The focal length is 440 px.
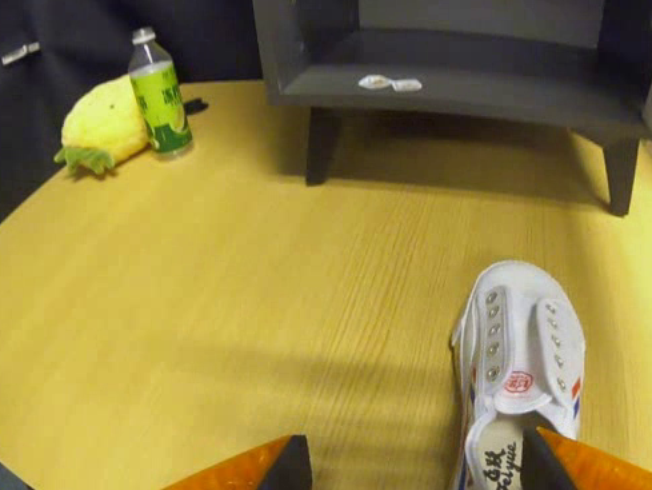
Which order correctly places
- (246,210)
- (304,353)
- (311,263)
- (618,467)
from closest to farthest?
(618,467) → (304,353) → (311,263) → (246,210)

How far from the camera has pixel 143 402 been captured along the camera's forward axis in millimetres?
293

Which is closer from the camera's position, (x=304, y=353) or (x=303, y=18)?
(x=304, y=353)

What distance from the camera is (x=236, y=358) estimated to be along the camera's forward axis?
0.314 meters

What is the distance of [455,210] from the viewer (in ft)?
1.313

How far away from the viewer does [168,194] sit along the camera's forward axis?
19.59 inches

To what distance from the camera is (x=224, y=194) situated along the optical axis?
47.9 centimetres

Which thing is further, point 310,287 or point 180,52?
point 180,52

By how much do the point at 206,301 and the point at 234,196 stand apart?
0.516ft

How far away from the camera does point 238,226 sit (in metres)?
0.431

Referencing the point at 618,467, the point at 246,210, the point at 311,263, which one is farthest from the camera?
the point at 246,210

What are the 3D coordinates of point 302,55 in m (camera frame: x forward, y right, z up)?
(0.403, -0.033, 0.217)

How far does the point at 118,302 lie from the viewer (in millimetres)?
376

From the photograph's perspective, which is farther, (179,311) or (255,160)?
(255,160)

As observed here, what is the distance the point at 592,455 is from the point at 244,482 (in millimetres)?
105

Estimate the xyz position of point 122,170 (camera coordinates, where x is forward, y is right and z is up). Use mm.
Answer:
(567, -294, 120)

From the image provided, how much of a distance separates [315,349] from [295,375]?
2.8cm

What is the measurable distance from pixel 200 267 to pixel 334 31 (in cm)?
34.5

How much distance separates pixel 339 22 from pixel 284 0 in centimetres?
16.3

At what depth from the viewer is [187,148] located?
0.559 m

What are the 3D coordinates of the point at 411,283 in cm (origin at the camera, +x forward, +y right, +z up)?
(34.0, 6.7, -3.5)

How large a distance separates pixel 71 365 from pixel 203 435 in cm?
15.7

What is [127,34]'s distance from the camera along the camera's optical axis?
2.396ft
